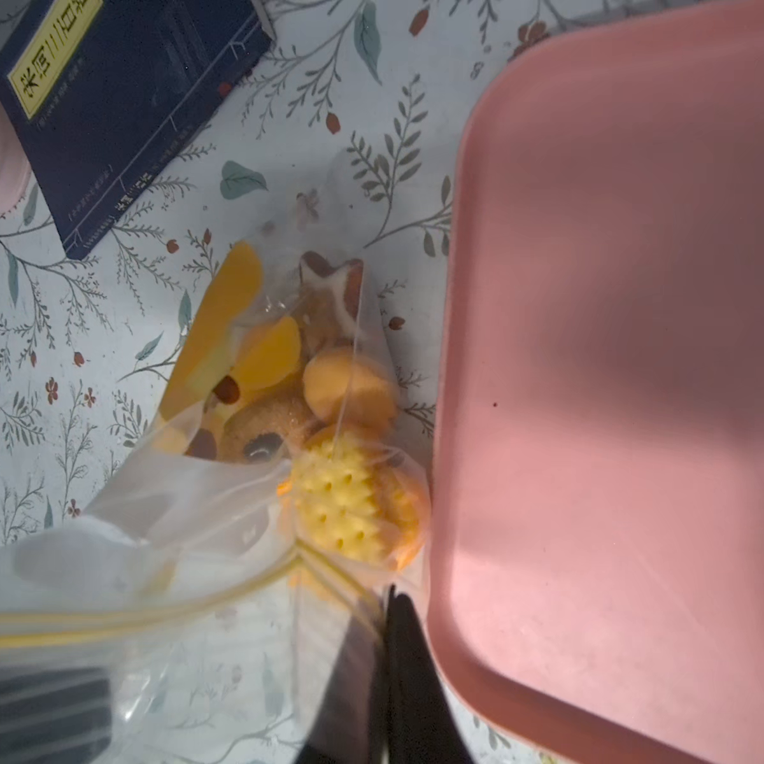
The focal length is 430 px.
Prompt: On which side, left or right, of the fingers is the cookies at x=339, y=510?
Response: left

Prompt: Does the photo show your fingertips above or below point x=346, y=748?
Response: above

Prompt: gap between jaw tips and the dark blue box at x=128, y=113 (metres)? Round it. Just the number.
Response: 0.27

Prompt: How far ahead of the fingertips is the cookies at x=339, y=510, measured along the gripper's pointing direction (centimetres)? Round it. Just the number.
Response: 5

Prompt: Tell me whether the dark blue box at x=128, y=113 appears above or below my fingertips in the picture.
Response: above

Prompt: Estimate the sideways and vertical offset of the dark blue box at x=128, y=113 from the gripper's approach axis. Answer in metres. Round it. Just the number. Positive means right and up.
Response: [-0.14, 0.10]

